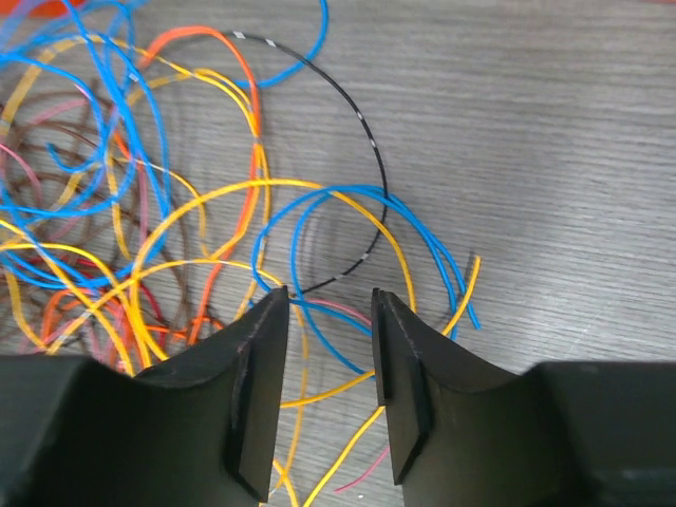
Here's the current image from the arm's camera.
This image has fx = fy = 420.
Prompt: Range to point column 260, row 278?
A. 18.1 cm B. 32.6 cm
Response: A.

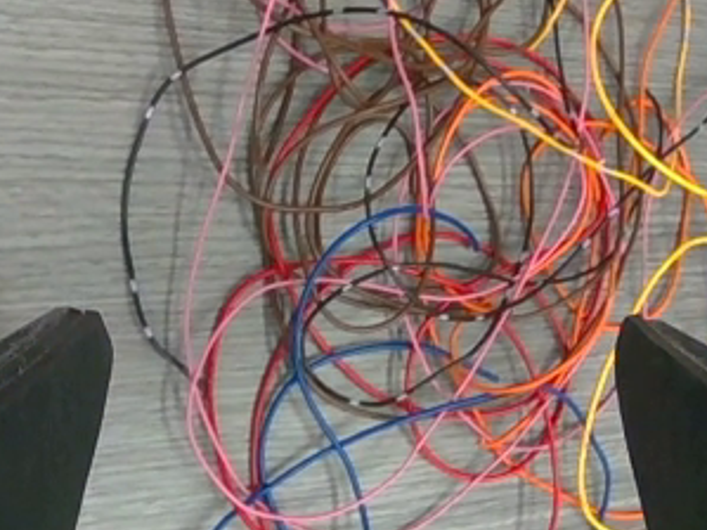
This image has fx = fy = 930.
Prompt: Range to point column 400, row 152?
A. 28.5 cm B. 47.6 cm C. 79.8 cm
Response: A.

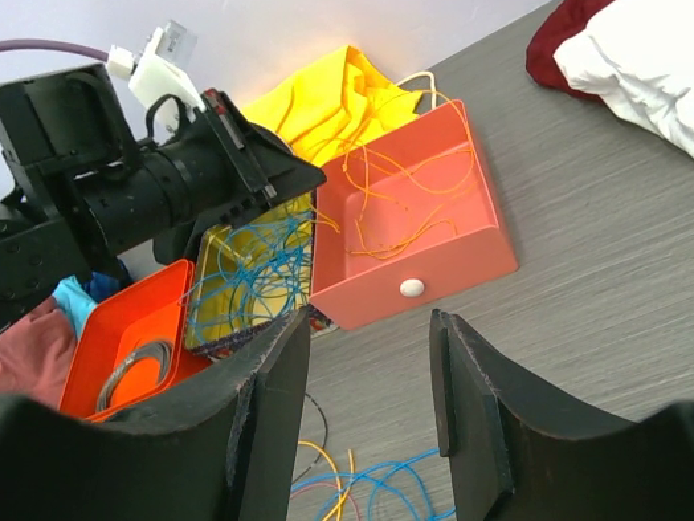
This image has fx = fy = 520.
Prompt: Range to point column 137, row 219?
A. 22.3 cm B. 87.7 cm C. 35.2 cm D. 55.6 cm
Response: C.

